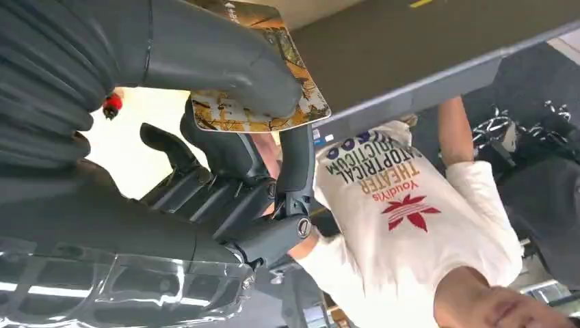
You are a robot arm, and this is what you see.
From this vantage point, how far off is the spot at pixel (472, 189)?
69.8 centimeters

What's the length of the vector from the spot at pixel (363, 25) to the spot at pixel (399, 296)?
52.2 centimeters

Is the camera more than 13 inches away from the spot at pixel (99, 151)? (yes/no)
Yes

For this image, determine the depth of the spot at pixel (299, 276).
338.3 centimeters

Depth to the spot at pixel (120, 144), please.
47.3 centimeters

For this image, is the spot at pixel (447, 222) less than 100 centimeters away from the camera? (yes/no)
Yes

